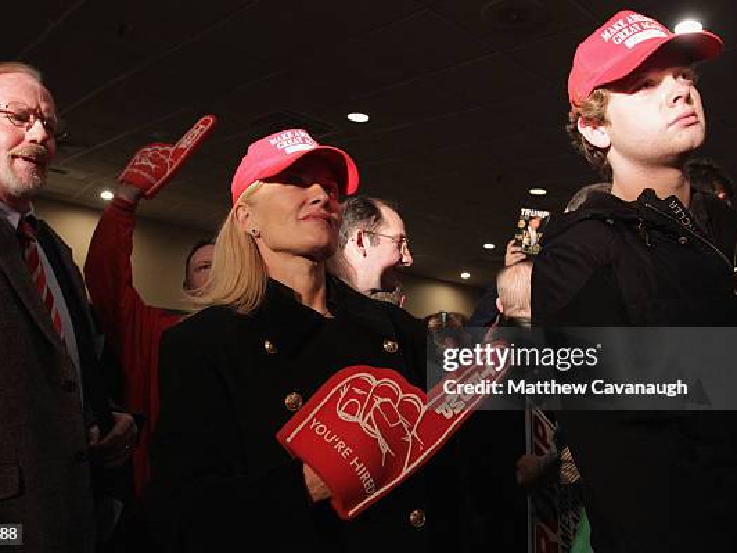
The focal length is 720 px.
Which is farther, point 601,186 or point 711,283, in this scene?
point 601,186

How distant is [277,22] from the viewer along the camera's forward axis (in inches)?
178

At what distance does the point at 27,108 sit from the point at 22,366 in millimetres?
665

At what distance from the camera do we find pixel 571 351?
1.18 metres

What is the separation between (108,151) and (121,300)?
556cm

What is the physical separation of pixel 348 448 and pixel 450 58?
423 cm

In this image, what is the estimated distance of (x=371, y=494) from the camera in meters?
1.22

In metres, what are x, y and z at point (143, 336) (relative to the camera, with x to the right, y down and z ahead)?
(-0.72, 0.19, 2.29)

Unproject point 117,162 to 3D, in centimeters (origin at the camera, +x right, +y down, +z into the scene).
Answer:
(-267, -121, 762)

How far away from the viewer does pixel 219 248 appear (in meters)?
1.62

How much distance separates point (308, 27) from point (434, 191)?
415 cm

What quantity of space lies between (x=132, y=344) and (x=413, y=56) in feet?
11.1

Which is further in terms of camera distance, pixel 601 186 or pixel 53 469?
pixel 601 186

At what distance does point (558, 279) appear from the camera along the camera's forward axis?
120 centimetres

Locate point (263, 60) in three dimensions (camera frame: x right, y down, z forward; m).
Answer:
(-0.73, -1.51, 5.05)

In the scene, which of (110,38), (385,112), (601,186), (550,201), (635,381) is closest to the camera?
(635,381)

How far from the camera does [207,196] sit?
8883mm

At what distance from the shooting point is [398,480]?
1243 mm

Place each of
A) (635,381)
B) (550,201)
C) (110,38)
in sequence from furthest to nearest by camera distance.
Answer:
1. (550,201)
2. (110,38)
3. (635,381)

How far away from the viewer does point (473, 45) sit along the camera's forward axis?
4796 millimetres

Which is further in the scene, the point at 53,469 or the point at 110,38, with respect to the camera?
the point at 110,38

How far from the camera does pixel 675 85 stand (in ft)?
4.28

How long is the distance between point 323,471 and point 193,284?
6.59 feet
